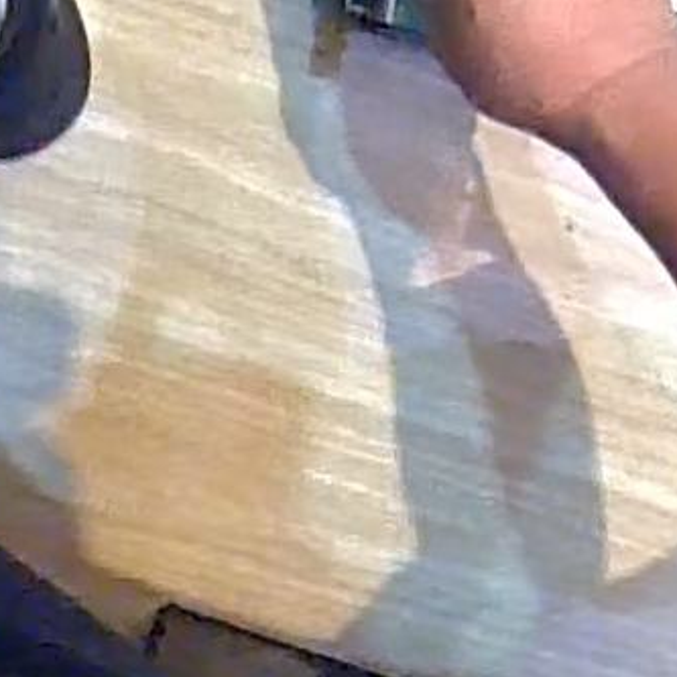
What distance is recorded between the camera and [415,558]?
0.626 meters

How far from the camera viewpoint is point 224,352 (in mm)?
609

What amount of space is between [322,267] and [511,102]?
22.6 centimetres

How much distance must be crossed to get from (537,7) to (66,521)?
363 millimetres

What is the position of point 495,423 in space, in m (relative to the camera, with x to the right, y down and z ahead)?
(0.077, 0.042, 0.616)

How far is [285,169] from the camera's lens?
59.3 centimetres

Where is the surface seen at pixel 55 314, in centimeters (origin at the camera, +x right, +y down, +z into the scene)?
(-13.5, -1.2, 60.6)

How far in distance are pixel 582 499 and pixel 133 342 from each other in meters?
0.235

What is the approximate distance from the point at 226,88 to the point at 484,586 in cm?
27.6

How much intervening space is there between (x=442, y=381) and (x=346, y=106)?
140 mm

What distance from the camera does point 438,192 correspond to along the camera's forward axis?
594 millimetres

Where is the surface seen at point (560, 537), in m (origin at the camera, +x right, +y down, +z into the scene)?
(0.111, 0.100, 0.631)

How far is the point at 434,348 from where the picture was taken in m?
0.607

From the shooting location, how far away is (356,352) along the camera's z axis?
61.0 centimetres

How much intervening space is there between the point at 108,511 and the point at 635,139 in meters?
0.355

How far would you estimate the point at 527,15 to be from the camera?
381 millimetres

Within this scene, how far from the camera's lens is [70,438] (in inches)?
24.24

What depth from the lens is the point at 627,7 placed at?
0.389 meters
